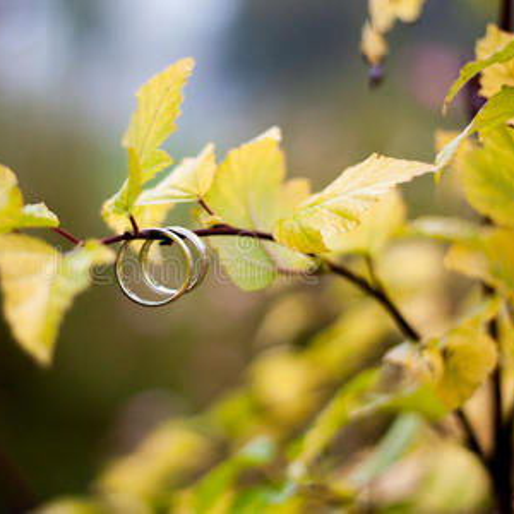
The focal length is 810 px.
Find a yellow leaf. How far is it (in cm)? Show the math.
Pixel: (254, 209)
Edges: (254, 139), (254, 288)
Apparent size = 288 - 139 = 149 px
Real size ~ 4.4 cm
Distance = focal length * real size / apparent size = 810 * 4.4 / 149 = 23.9 cm
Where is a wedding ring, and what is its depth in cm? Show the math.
Pixel: (144, 276)
Edges: (122, 292), (189, 249)
Apparent size = sqrt((189 - 122)**2 + (292 - 249)**2) = 80 px
Real size ~ 2.1 cm
Distance = focal length * real size / apparent size = 810 * 2.1 / 80 = 21.3 cm
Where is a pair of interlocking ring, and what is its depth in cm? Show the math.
Pixel: (146, 273)
Edges: (120, 286), (206, 247)
Apparent size = sqrt((206 - 120)**2 + (286 - 247)**2) = 94 px
Real size ~ 2.4 cm
Distance = focal length * real size / apparent size = 810 * 2.4 / 94 = 20.7 cm
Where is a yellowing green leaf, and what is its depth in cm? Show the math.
Pixel: (148, 143)
Edges: (119, 230), (175, 62)
Apparent size = sqrt((175 - 119)**2 + (230 - 62)**2) = 177 px
Real size ~ 4.8 cm
Distance = focal length * real size / apparent size = 810 * 4.8 / 177 = 22.0 cm
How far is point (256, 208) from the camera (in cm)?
24.0
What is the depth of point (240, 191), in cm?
23.8
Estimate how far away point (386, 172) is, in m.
0.20
